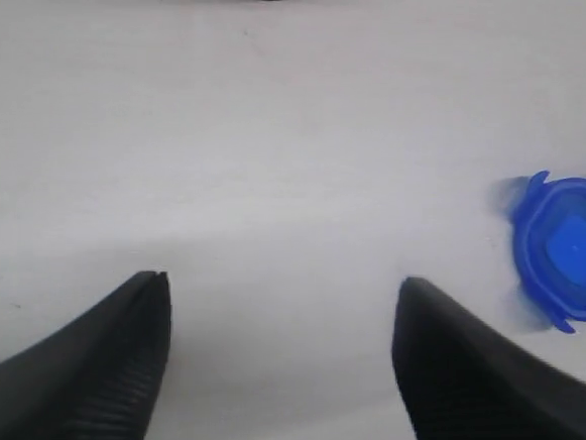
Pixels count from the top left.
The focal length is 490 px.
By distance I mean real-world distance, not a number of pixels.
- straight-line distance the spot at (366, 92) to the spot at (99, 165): 6.2 inches.
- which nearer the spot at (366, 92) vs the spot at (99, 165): The spot at (99, 165).
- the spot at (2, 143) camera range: 9.6 inches.
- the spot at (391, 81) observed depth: 11.9 inches.
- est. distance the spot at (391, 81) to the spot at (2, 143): 8.5 inches.
